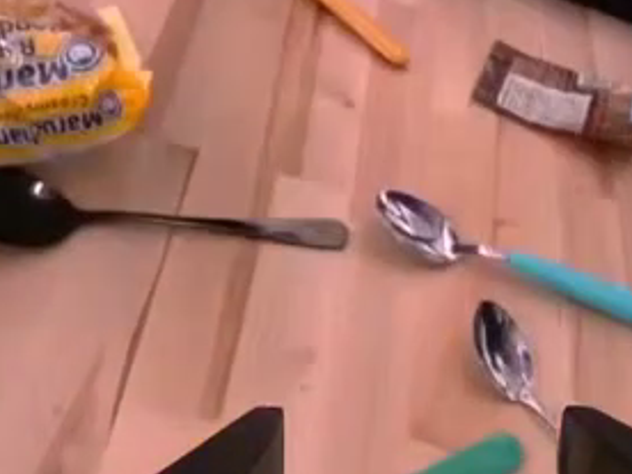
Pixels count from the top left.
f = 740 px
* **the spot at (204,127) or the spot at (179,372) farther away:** spot at (204,127)
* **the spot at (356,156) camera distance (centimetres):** 44.5
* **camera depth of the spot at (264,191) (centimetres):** 41.1
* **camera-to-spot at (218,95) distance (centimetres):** 44.7
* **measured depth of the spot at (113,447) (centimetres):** 30.5
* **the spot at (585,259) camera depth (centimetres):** 44.2
